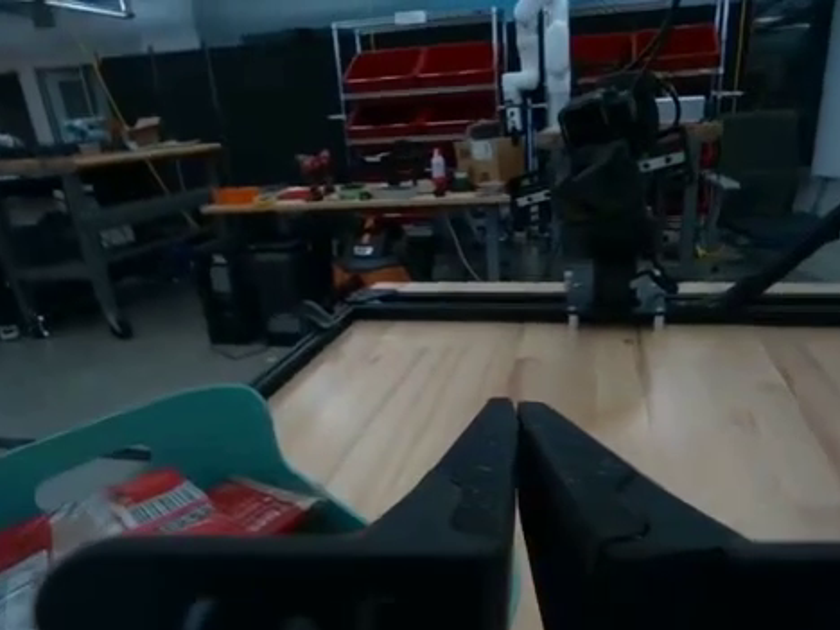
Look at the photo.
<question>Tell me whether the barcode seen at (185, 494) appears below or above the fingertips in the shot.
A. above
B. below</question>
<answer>B</answer>
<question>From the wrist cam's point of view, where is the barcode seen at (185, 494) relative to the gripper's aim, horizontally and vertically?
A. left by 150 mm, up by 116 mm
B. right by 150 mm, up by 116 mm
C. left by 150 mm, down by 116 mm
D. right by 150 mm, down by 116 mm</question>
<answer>C</answer>
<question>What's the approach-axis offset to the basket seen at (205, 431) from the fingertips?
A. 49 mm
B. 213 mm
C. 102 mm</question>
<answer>B</answer>
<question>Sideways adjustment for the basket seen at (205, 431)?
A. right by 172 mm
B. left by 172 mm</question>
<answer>B</answer>
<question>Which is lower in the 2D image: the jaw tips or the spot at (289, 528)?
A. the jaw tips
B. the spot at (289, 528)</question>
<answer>B</answer>
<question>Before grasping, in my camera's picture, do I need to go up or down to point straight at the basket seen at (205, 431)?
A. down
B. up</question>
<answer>A</answer>
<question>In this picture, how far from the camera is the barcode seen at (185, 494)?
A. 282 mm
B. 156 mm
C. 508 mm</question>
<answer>A</answer>
